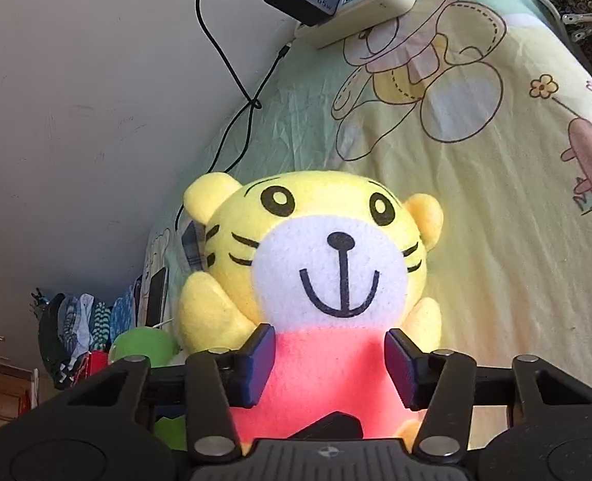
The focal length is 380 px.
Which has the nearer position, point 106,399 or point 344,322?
point 106,399

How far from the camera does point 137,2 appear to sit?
409mm

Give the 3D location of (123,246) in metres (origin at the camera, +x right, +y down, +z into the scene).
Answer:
(-0.437, 0.015, 0.904)

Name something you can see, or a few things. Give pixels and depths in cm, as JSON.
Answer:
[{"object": "bed sheet", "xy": [535, 267], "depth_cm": 15.8}]

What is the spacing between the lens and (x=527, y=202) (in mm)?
170

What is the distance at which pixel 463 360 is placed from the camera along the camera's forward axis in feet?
0.287

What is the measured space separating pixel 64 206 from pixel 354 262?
809mm

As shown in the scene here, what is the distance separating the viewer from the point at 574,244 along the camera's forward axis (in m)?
0.144

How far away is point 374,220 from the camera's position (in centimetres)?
16.3

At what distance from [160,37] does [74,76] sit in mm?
161

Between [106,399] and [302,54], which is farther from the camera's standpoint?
[302,54]

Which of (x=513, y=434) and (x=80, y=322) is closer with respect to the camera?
(x=513, y=434)

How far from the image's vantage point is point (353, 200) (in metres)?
0.167

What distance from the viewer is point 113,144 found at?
623 millimetres

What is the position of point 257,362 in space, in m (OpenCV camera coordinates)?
(-0.012, 0.037, 0.114)

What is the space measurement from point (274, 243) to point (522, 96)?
0.538ft

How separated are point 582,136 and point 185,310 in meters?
0.213

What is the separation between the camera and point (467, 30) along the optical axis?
0.751 ft
